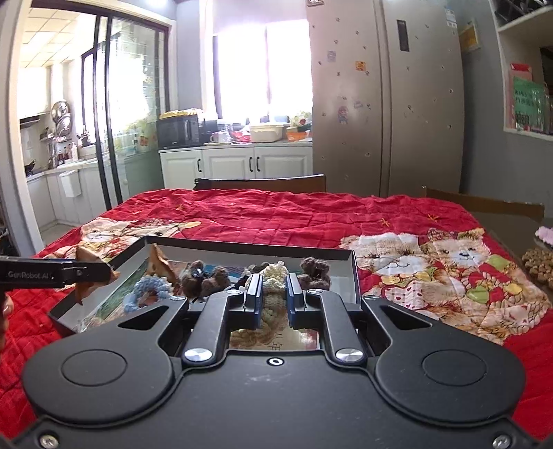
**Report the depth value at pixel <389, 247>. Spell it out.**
Thirty-eight centimetres

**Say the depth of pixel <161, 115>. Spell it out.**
Two hundred three centimetres

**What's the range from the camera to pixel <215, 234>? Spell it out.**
Forty-seven centimetres

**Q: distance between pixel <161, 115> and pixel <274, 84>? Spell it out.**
One hundred five centimetres

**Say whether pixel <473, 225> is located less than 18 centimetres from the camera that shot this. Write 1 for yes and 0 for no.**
0

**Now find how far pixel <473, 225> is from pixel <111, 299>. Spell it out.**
Sixty-four centimetres

